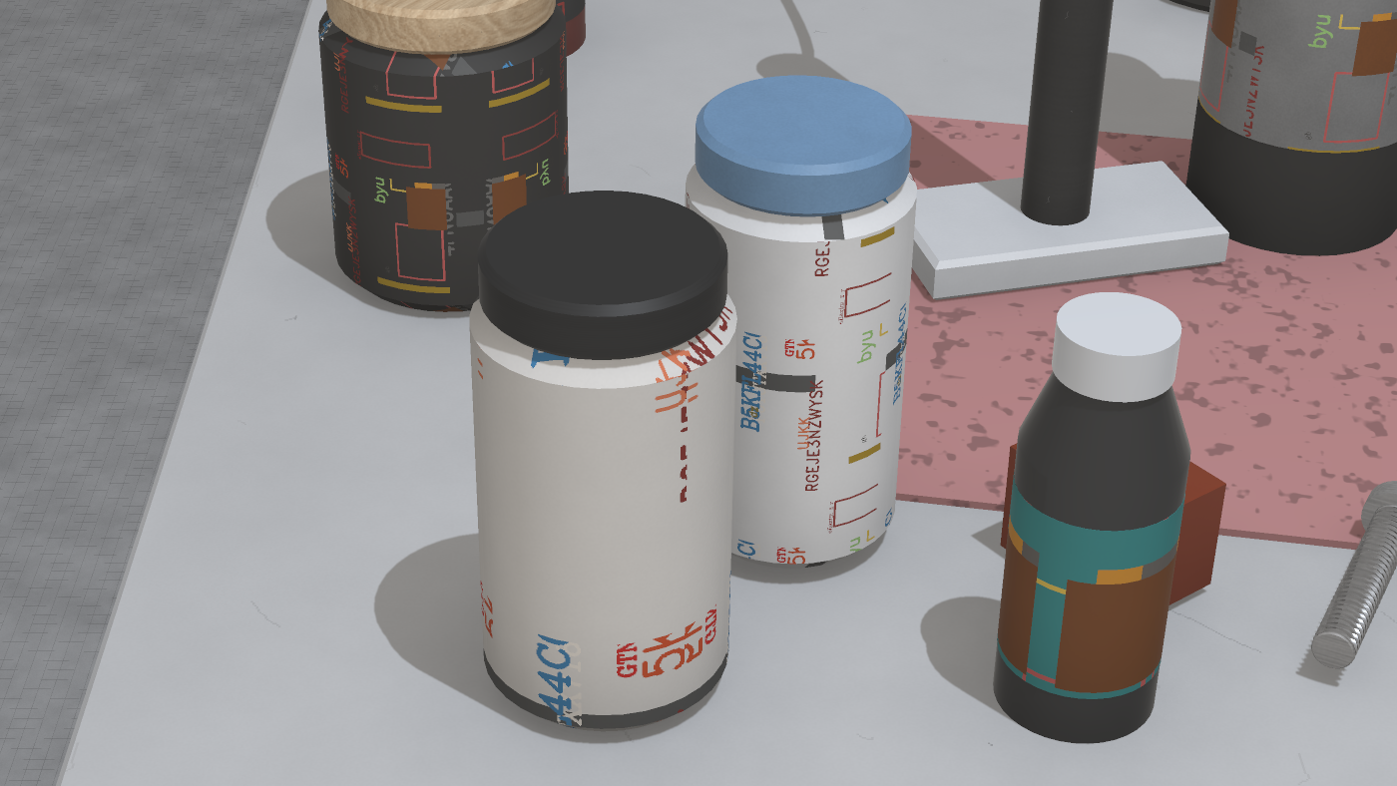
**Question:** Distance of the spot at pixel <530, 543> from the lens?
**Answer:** 23.8 inches.

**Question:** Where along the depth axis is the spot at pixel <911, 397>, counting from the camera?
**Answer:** 30.3 inches.

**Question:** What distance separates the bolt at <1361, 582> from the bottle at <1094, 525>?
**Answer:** 4.4 inches.

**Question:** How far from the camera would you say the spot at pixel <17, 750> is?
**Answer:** 68.2 inches.

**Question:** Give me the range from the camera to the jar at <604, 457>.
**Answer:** 23.0 inches.

